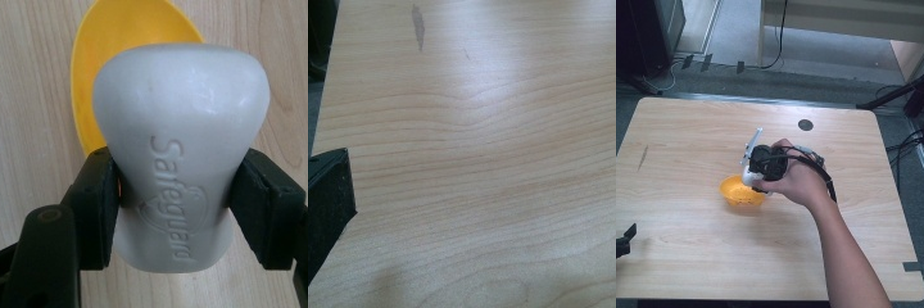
Is the distance from the camera to the bowl seen at 87,68 greater than the distance to the white soap seen at 180,154? True or false?

true

Estimate how far from the lens the spot at 198,72 is. Reply in plain English.

Maybe 7.1 centimeters.

Which of these two is further from the camera: the spot at 104,195, the spot at 121,234? Reply in plain English.

Looks like the spot at 121,234.

Who's farther from the camera here, the spot at 236,113 or the spot at 212,37? Reply in plain English.

That would be the spot at 212,37.

